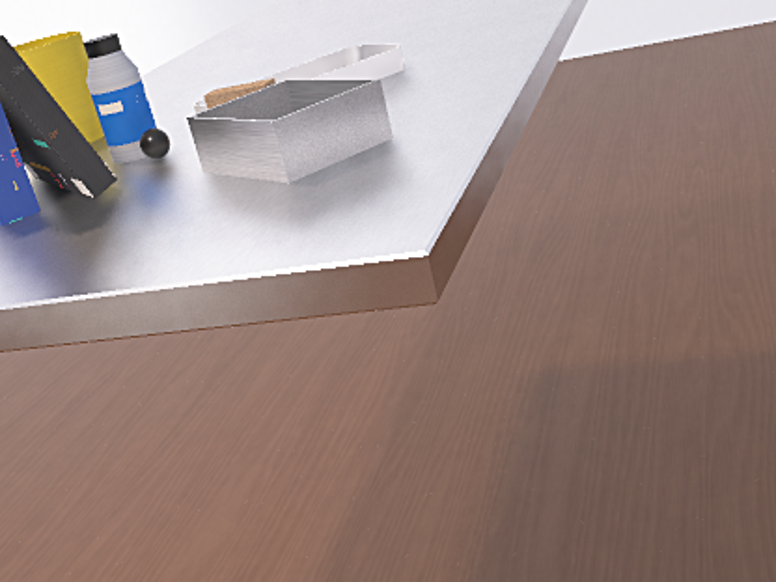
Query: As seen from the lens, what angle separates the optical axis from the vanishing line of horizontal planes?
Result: 21°
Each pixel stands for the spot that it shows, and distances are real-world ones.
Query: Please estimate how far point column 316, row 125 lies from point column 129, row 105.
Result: 9.7 in
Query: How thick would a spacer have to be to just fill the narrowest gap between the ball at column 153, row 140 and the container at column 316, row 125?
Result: 3.5 in
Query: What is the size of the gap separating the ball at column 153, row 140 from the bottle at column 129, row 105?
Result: 0.5 in
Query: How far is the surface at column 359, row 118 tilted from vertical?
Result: 0°
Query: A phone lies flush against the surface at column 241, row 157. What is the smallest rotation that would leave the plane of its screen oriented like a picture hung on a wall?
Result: 0°
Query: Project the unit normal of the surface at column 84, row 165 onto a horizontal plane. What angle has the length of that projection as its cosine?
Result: 1°
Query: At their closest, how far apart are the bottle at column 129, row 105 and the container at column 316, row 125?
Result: 5.0 in
